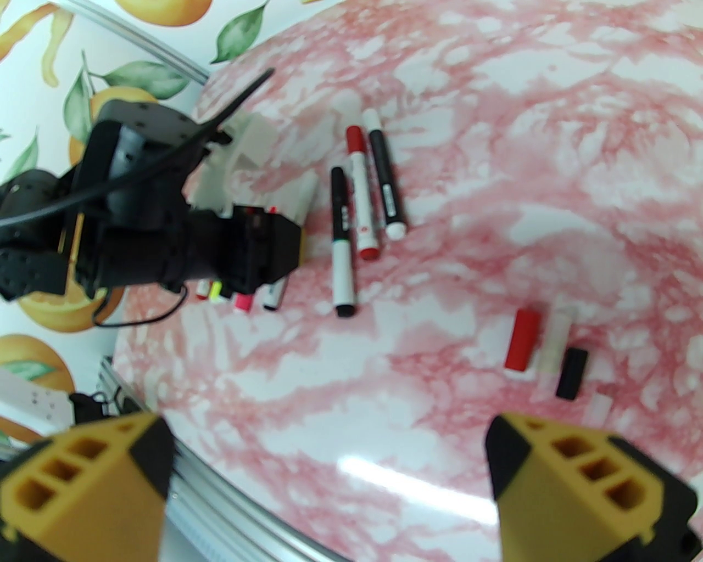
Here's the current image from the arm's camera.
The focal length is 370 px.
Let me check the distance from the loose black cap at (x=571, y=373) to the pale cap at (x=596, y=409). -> 1.2 inches
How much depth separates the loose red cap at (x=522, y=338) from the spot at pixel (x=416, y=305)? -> 2.7 inches
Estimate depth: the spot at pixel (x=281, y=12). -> 22.5 inches
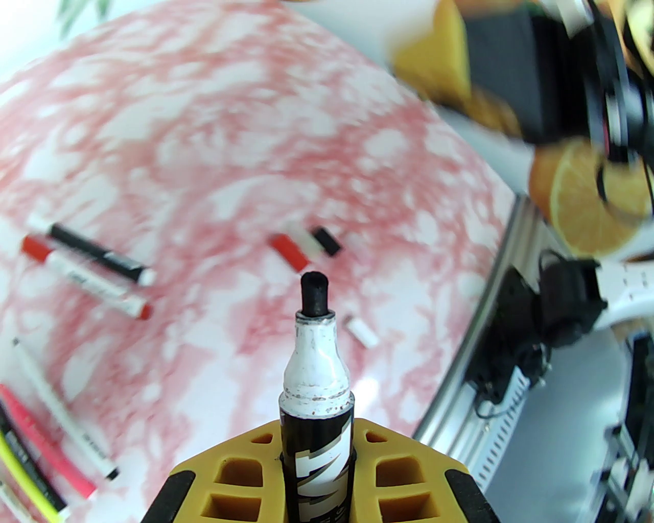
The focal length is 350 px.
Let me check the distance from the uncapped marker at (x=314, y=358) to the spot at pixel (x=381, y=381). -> 10.7 inches
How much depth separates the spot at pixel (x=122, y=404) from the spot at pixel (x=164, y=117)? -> 4.5 inches
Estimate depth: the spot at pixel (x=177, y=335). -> 10.1 inches
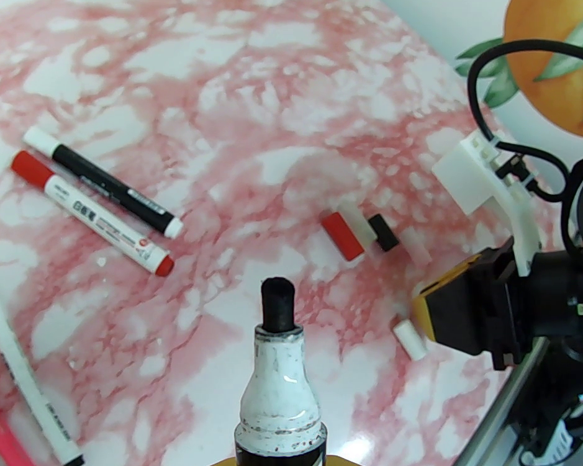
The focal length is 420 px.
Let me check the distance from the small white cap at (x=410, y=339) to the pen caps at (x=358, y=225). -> 3.9 inches
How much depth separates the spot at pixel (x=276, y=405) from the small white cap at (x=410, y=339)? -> 10.0 inches
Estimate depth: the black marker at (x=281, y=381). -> 2.4 inches
